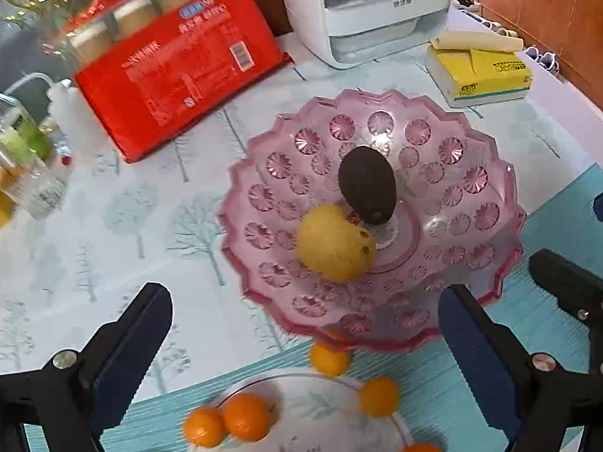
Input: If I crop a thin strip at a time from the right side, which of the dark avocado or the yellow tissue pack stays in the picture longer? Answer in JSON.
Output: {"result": "the dark avocado"}
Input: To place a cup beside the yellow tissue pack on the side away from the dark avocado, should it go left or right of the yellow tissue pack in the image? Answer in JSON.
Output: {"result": "right"}
